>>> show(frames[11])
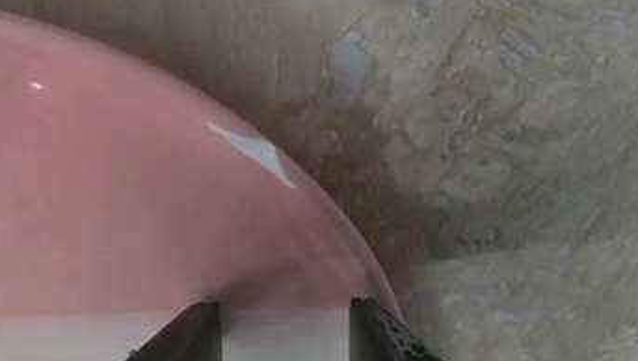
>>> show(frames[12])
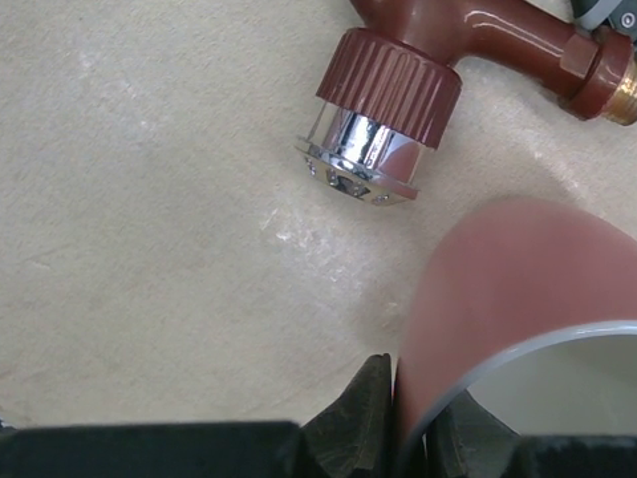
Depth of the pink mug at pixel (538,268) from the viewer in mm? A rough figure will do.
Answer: ~114 millimetres.
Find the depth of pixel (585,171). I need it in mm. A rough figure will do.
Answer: ~183 millimetres.
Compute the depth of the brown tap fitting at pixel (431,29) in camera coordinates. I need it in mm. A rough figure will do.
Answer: ~151 millimetres.
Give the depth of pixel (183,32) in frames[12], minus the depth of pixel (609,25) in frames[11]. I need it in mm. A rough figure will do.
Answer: 61 millimetres.
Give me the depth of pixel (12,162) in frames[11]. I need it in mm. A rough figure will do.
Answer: ~144 millimetres.
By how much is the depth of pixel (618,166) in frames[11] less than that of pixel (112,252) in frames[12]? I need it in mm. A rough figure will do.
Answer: 76 millimetres.
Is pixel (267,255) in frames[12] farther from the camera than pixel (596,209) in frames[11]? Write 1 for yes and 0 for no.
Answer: 1
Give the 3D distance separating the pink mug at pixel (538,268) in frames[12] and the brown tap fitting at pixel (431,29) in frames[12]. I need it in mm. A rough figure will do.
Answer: ~74 millimetres.
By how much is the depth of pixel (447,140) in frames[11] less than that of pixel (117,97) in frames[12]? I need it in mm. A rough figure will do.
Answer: 52 millimetres.
